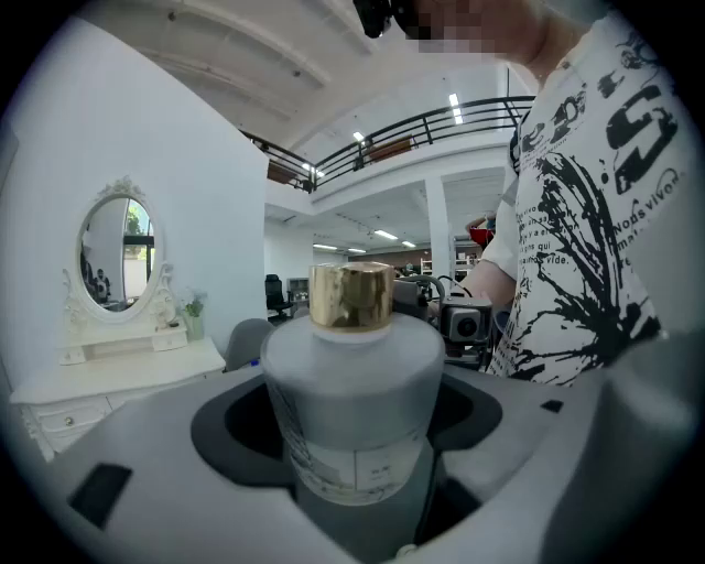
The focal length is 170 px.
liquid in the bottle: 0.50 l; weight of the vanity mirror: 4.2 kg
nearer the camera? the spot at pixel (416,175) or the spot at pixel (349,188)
Should be the spot at pixel (416,175).

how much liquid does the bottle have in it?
0.50 l

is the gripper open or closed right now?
it's partly open, with the jaws around a bottle.

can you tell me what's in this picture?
a fisheye wrist view of a frosted bottle with a shiny gold cap between gripper jaws, with a white vanity and oval mirror on the left and a person in a black and white printed shirt on the right.

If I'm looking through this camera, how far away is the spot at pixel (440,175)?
2.00 m from the camera.

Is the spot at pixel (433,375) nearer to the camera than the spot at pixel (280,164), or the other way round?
The spot at pixel (433,375) is closest.

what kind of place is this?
a big indoor space with white walls and an upper balcony

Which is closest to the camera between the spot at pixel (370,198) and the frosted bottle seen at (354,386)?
The frosted bottle seen at (354,386), by the look of it.

